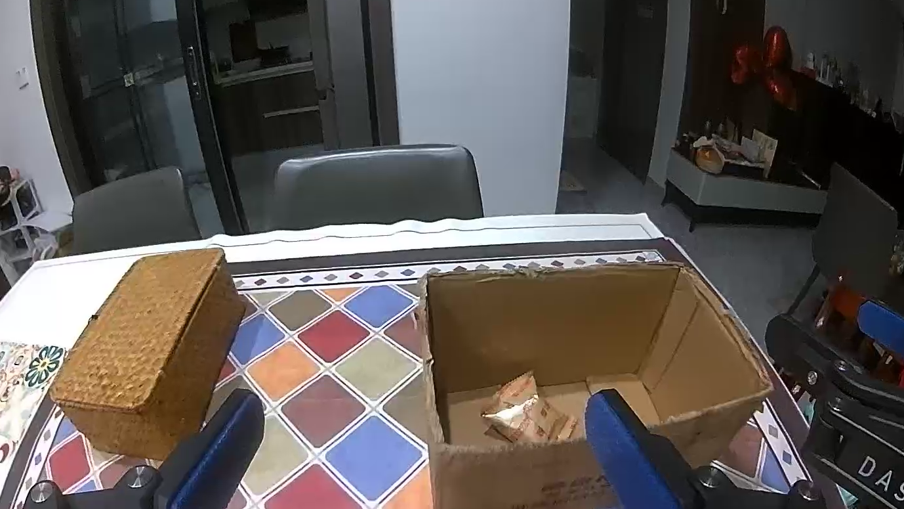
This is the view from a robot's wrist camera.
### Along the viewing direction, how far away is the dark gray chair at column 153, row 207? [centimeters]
73.4 centimeters

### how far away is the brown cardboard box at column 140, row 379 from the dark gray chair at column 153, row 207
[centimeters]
60.8 centimeters

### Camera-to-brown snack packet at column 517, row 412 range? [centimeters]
32.0 centimeters

